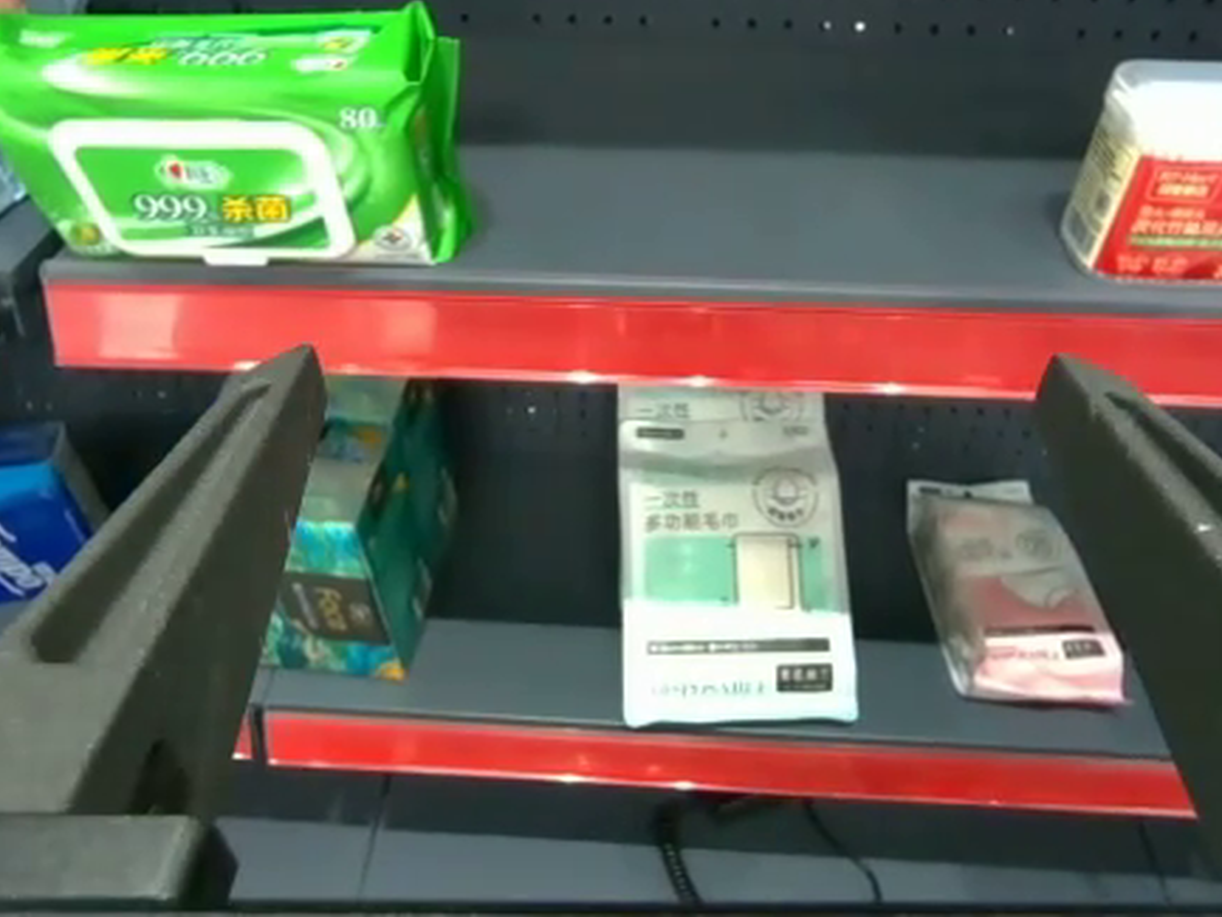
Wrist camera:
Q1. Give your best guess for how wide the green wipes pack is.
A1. 0.105 metres

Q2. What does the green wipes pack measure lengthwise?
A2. 0.185 metres

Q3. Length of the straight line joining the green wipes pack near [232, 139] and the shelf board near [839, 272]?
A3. 0.265 metres

